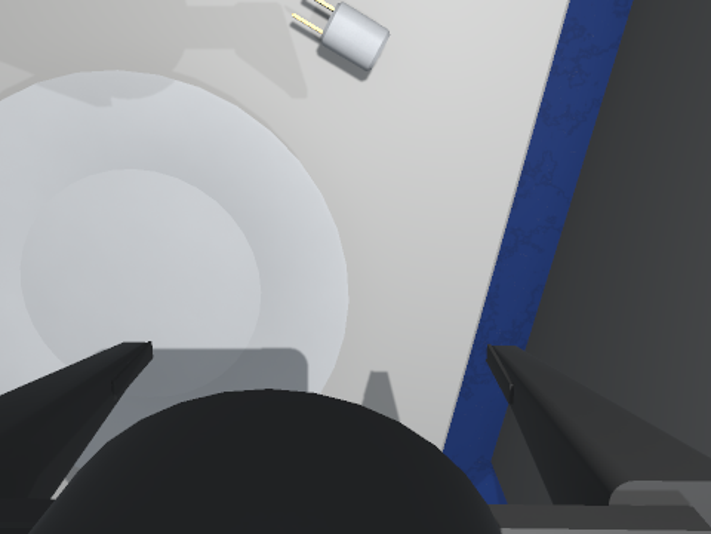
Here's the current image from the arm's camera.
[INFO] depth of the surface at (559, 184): 100 centimetres.
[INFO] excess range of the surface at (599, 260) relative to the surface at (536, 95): 53 centimetres.
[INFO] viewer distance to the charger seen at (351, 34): 30 centimetres.
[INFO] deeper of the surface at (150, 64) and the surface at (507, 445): The surface at (507, 445).
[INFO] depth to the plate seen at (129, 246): 35 centimetres.
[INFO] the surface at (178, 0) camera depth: 32 centimetres.
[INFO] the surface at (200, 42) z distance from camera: 33 centimetres.
